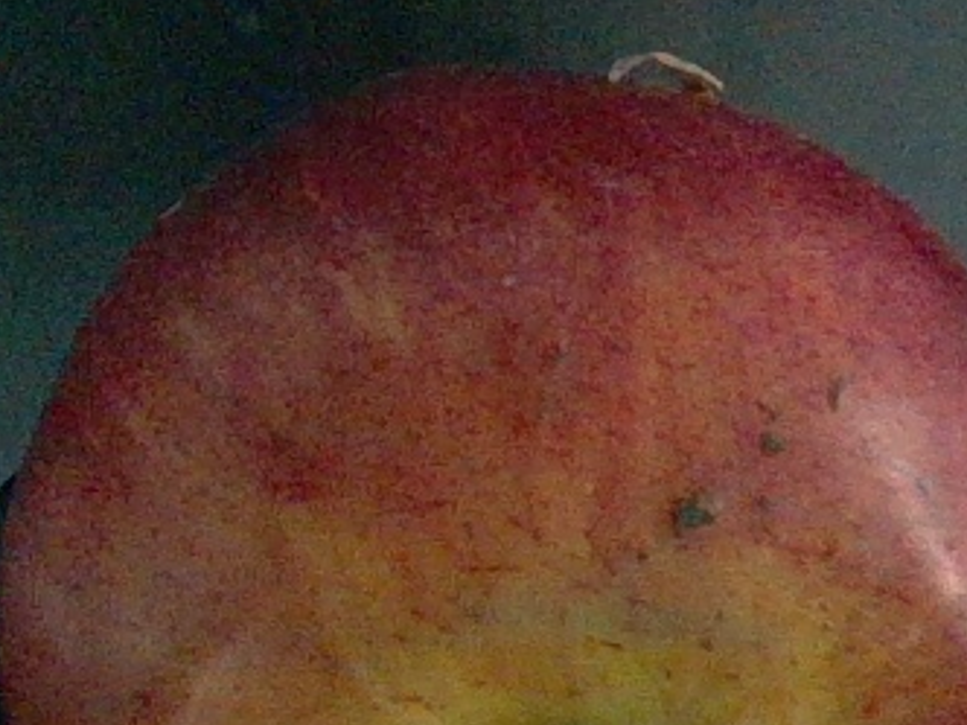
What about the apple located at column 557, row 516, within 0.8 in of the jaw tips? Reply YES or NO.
NO

